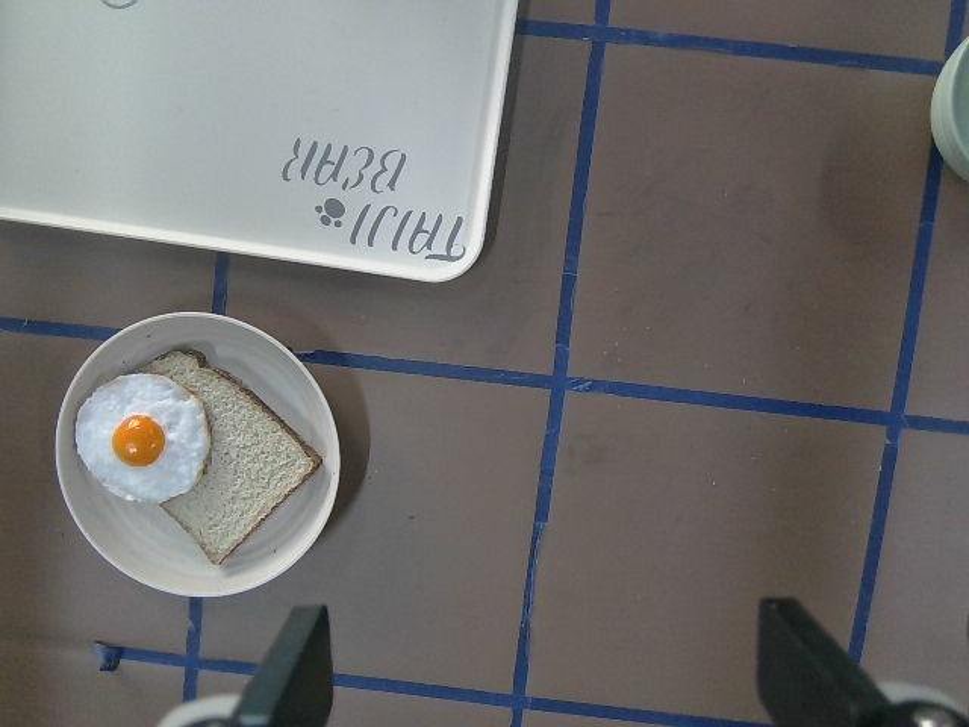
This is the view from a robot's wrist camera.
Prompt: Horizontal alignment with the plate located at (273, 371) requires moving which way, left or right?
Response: Left

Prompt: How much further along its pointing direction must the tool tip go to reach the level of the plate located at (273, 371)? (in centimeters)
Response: 33.7 centimeters

